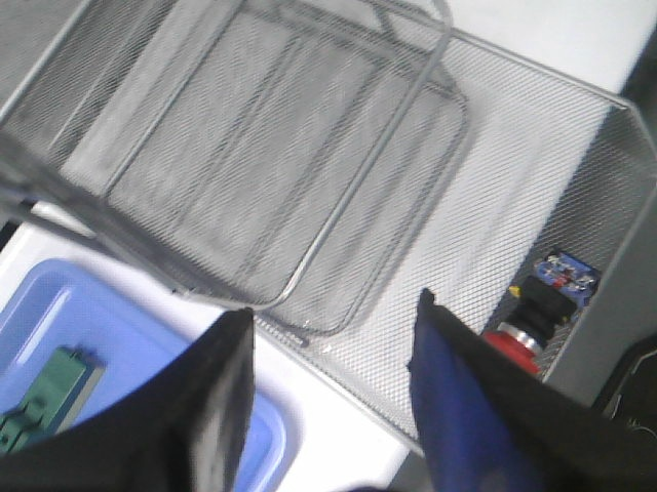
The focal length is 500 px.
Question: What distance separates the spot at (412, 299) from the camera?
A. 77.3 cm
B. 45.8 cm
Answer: B

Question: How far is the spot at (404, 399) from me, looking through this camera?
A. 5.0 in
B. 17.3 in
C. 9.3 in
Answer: B

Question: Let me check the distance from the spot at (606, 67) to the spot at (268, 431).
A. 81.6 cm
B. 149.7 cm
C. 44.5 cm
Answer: C

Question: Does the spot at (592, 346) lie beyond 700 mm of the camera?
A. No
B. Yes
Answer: B

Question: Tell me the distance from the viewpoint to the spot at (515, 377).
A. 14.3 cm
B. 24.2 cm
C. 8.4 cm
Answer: C

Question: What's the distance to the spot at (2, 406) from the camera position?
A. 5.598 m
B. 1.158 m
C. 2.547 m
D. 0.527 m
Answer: D

